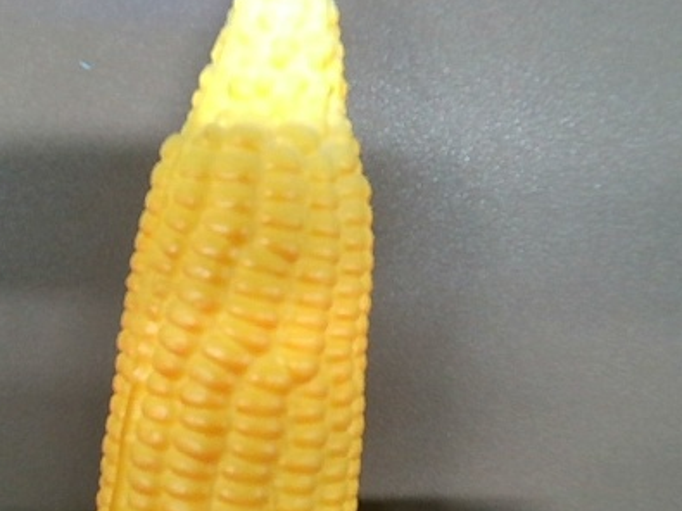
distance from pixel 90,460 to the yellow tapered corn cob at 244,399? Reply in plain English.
In the real scene, pixel 90,460 and the yellow tapered corn cob at 244,399 are separated by 6.0 cm, point to point.
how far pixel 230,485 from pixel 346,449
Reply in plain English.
A straight line from pixel 230,485 to pixel 346,449 would be 2.1 cm long.
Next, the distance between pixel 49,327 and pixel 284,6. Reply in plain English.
As the crow flies, pixel 49,327 to pixel 284,6 is 8.3 cm.
